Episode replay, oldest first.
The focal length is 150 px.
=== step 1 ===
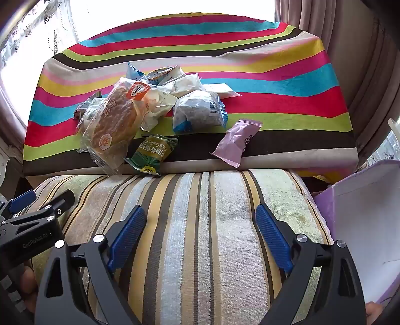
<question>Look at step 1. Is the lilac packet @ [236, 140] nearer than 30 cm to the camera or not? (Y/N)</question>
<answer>Y</answer>
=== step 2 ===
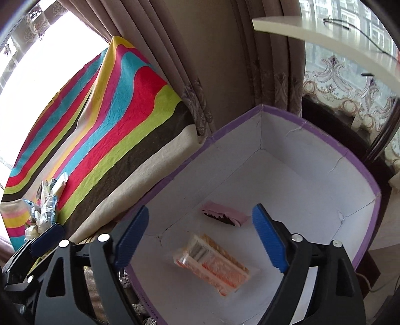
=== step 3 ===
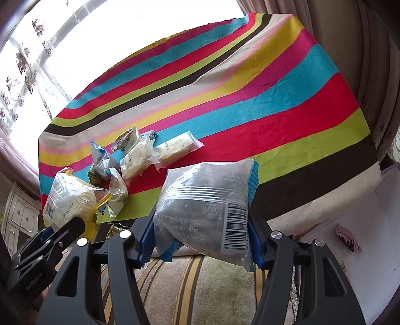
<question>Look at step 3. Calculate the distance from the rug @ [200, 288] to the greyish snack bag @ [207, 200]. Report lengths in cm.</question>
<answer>9.1</answer>
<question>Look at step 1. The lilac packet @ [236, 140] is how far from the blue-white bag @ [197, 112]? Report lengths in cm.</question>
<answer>6.2</answer>
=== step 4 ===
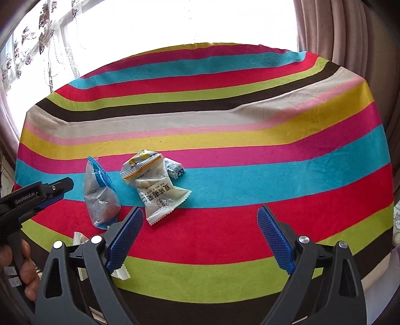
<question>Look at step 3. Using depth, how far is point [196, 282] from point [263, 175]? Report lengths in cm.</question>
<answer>14.0</answer>
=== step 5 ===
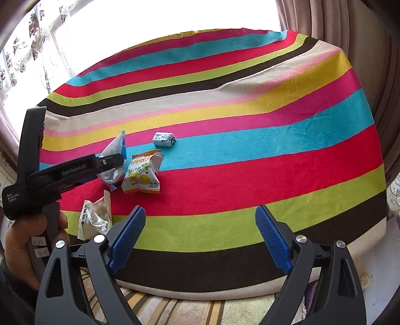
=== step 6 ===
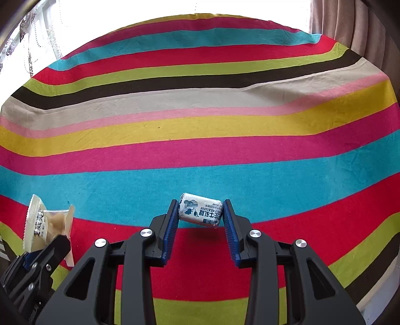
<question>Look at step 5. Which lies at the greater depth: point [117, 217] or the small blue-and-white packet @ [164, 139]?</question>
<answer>small blue-and-white packet @ [164, 139]</answer>
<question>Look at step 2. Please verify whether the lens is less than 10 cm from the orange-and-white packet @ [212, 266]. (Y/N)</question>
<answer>N</answer>
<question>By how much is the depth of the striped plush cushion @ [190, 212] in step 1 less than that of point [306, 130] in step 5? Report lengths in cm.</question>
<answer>10.4</answer>
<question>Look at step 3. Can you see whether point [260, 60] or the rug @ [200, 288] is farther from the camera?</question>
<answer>point [260, 60]</answer>
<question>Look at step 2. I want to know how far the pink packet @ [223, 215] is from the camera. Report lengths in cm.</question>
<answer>24.2</answer>
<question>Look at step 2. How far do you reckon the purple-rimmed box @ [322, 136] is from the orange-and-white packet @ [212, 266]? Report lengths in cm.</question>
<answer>24.3</answer>
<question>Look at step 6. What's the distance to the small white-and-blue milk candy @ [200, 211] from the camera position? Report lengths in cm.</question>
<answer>11.1</answer>
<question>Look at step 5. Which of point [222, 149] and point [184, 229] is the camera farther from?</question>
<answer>point [222, 149]</answer>
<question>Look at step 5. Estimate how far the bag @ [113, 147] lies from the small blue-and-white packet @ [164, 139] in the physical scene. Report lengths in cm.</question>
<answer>8.2</answer>
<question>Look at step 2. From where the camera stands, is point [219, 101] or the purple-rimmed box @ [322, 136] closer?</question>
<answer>purple-rimmed box @ [322, 136]</answer>
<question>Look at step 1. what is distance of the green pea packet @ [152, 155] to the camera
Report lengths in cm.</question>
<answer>17.5</answer>
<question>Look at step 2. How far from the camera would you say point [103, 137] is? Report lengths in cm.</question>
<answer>27.3</answer>
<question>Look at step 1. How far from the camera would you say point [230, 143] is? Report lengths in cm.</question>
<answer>17.7</answer>
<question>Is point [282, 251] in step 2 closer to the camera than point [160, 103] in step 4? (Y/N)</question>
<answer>Y</answer>
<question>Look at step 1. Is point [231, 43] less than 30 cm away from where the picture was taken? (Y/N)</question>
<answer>N</answer>
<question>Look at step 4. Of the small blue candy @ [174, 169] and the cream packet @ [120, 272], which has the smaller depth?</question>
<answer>cream packet</answer>
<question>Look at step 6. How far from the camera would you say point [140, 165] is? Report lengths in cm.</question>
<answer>17.0</answer>
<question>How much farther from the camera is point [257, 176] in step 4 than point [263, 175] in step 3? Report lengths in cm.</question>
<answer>3.0</answer>
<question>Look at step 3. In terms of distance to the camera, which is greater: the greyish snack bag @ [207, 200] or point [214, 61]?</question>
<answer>point [214, 61]</answer>
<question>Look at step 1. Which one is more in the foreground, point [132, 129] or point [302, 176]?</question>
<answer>point [132, 129]</answer>
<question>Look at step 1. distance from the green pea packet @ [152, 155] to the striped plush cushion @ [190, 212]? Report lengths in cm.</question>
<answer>9.1</answer>
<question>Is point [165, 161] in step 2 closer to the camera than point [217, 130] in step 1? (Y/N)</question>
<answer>Y</answer>
